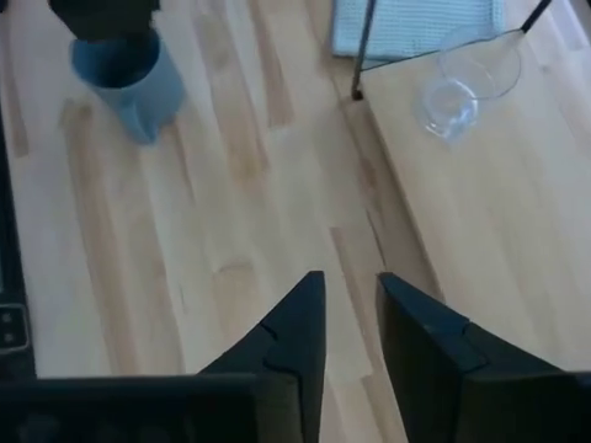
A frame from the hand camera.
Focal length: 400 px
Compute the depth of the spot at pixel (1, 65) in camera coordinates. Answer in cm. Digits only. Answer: 49.2
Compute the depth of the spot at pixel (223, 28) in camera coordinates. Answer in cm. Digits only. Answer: 49.4
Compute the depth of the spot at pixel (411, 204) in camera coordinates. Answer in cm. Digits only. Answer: 38.8
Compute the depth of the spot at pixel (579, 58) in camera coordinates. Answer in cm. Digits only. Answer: 47.0
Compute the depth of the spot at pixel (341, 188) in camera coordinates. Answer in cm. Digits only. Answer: 44.2
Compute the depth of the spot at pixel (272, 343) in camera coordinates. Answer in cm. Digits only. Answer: 6.7
